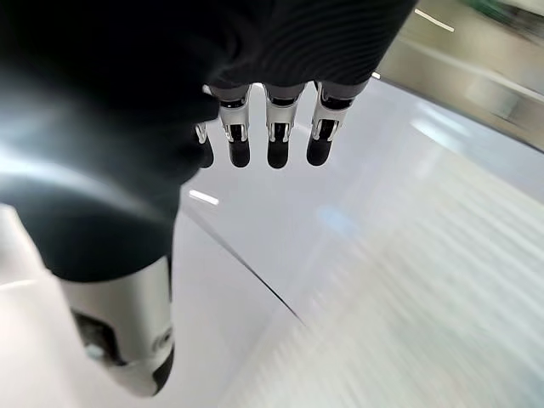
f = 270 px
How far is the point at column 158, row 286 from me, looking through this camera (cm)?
~6.4 centimeters
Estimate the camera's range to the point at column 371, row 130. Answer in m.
~0.723 meters
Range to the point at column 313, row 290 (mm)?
~760 millimeters
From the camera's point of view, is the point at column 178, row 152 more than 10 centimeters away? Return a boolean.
False
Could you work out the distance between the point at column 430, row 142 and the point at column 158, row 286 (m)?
~0.764 meters
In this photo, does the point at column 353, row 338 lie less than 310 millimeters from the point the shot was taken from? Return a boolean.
False
